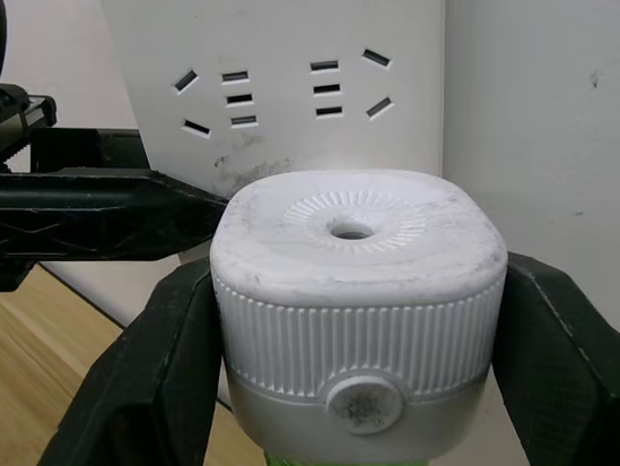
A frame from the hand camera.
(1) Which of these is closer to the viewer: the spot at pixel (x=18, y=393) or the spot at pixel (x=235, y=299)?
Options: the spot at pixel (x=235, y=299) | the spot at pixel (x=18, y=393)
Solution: the spot at pixel (x=235, y=299)
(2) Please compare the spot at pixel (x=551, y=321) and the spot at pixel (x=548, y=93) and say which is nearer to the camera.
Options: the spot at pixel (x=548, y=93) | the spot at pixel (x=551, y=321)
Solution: the spot at pixel (x=551, y=321)
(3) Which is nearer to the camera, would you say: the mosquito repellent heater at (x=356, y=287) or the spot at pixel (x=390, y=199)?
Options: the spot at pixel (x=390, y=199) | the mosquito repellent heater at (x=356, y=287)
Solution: the mosquito repellent heater at (x=356, y=287)
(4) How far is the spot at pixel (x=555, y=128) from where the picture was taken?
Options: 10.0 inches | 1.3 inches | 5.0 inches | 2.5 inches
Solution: 5.0 inches
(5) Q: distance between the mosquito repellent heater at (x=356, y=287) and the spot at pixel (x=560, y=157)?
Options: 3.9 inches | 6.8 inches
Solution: 3.9 inches
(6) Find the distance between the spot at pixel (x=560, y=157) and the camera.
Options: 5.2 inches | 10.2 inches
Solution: 5.2 inches
